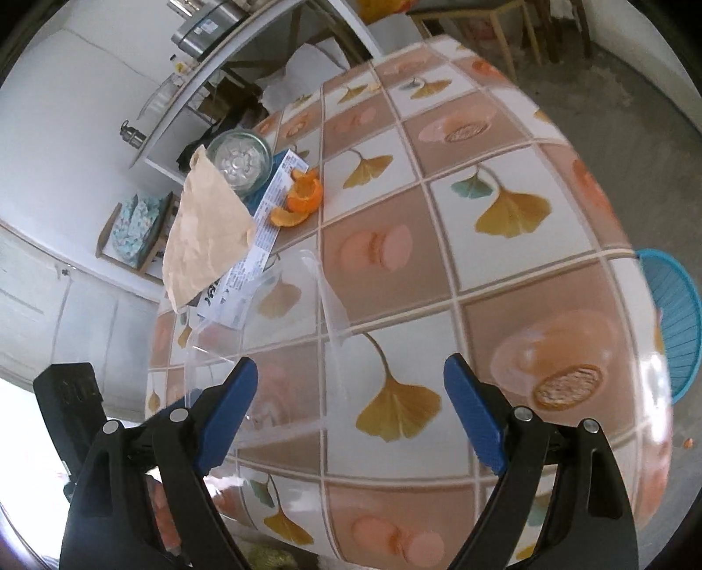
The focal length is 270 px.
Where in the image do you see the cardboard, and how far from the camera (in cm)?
(206, 233), 22.7 cm

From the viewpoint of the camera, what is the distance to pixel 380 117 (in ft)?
0.840

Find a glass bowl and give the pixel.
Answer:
(239, 160)

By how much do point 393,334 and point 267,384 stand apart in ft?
0.369

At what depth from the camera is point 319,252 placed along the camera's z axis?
22.2cm

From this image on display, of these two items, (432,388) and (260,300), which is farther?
(260,300)

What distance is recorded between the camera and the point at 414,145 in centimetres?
20.9

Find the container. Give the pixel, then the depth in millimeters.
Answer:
(281,307), 225 millimeters

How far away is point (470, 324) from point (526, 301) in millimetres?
34

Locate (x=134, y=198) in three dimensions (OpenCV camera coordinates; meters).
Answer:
(-1.300, -0.557, 1.193)

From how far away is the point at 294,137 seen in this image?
0.355 meters

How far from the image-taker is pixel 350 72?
36.0cm

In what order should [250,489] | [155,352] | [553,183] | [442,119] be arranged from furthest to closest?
1. [155,352]
2. [442,119]
3. [250,489]
4. [553,183]

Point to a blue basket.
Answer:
(676, 325)

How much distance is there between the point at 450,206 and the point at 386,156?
92 mm

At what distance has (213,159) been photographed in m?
0.214

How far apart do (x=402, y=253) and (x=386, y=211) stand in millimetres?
43

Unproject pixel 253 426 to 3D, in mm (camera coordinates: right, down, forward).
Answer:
(-78, 113, 193)

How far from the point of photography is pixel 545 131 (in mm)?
144

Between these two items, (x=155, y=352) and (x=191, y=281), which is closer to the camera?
(x=191, y=281)

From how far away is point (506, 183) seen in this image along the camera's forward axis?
0.148 metres
